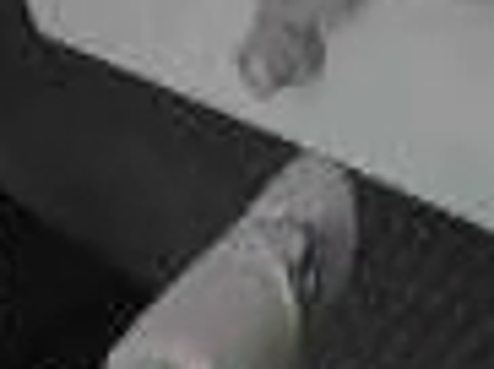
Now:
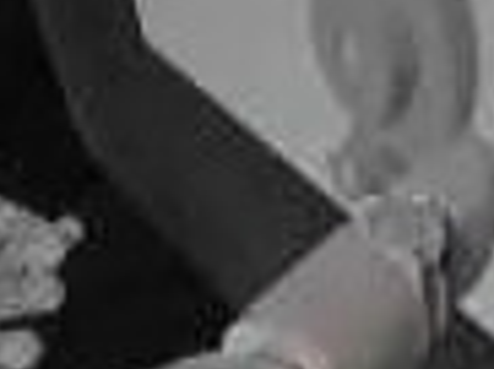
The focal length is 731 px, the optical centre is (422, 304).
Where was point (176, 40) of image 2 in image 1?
[66, 15]
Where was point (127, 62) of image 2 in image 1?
[23, 66]
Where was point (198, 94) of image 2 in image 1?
[98, 66]
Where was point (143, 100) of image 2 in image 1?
[46, 99]
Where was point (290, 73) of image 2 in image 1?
out of view
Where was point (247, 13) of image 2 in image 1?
out of view
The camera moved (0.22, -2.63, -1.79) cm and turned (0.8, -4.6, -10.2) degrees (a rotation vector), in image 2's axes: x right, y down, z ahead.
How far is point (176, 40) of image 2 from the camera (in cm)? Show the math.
Match in image 1: (66, 15)
Lens distortion: too large to triangulate
Estimated depth ≈ 35.0 cm
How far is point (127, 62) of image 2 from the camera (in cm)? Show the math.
Match in image 1: (23, 66)
Lens distortion: too large to triangulate
Estimated depth ≈ 44.6 cm
